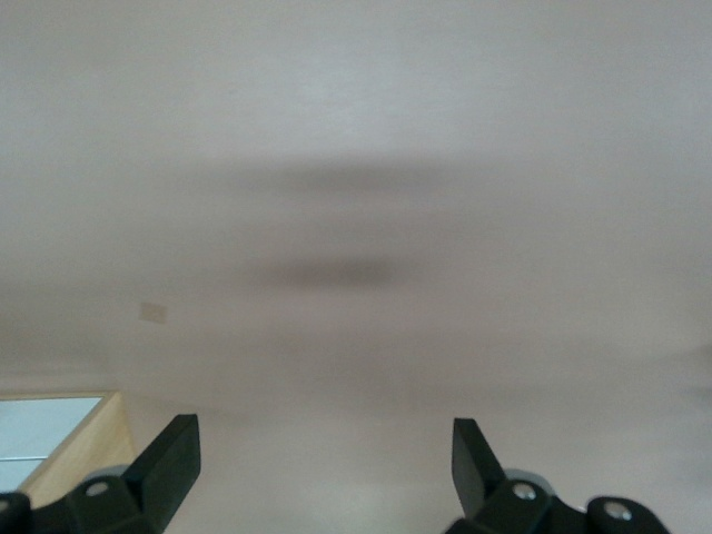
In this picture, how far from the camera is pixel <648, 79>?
around 42.4cm

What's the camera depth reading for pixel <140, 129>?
around 42.8cm

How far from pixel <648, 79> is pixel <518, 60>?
around 13.3cm

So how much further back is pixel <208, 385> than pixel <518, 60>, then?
around 10.2cm

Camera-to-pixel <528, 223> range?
around 46.5cm

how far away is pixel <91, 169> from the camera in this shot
around 43.9cm

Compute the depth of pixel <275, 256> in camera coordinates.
around 47.1cm

